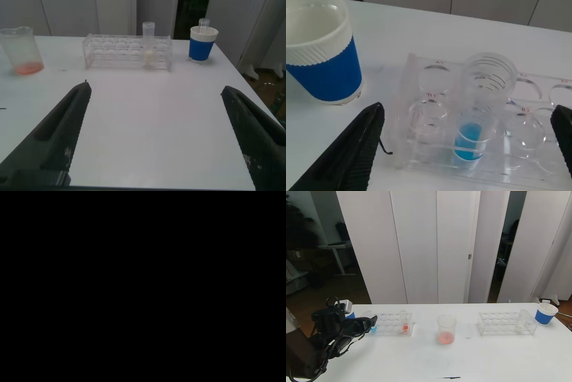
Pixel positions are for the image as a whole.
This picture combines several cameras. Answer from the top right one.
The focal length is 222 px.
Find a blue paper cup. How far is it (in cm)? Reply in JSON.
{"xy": [310, 47], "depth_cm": 16.8}
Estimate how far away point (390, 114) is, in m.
0.24
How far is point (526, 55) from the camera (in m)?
0.29
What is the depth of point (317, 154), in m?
0.21
